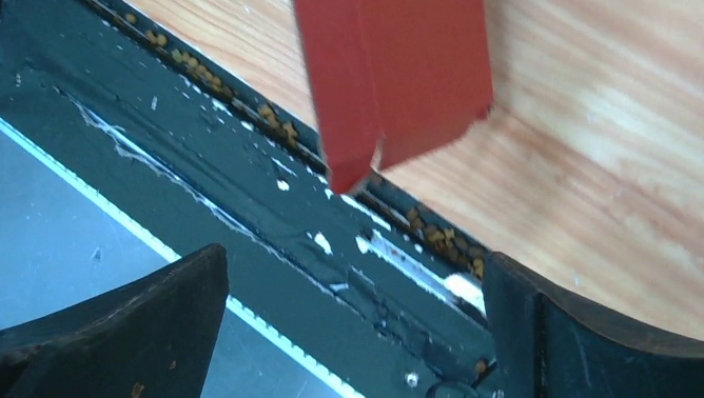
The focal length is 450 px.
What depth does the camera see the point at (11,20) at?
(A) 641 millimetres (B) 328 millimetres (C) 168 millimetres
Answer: B
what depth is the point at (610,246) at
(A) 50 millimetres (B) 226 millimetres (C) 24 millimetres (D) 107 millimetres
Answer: B
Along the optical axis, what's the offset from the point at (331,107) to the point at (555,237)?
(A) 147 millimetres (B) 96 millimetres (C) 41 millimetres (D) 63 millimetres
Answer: B
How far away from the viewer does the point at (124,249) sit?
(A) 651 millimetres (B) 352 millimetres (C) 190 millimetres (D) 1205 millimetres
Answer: B
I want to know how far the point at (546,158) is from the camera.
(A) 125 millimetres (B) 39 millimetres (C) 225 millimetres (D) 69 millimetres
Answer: C
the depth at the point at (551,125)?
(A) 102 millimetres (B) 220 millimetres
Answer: B
